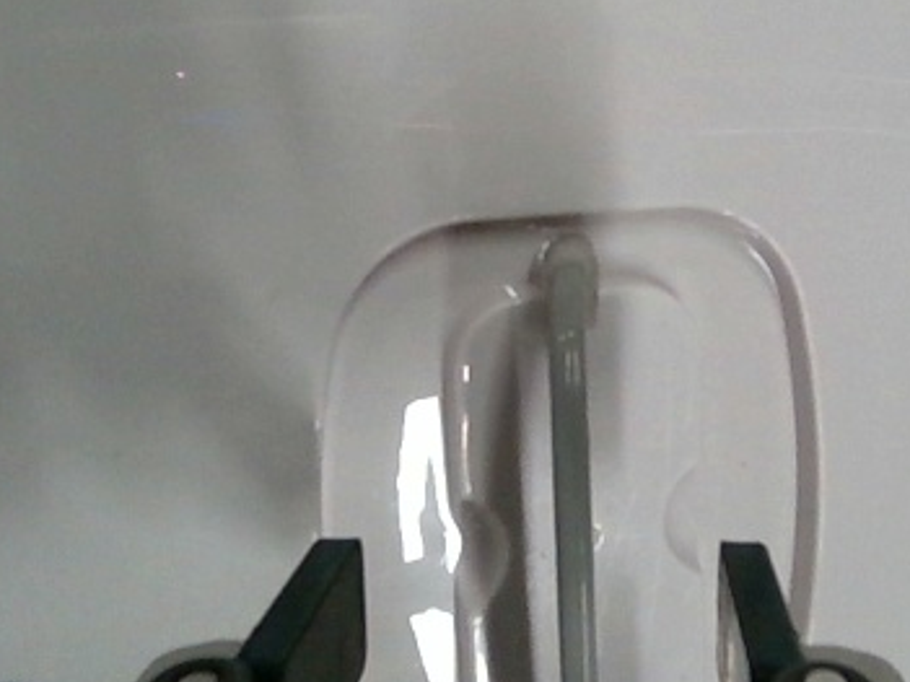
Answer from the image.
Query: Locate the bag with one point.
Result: The camera can't see the bag from here.
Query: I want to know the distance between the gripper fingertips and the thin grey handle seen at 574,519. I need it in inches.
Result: approx 1.0 inches
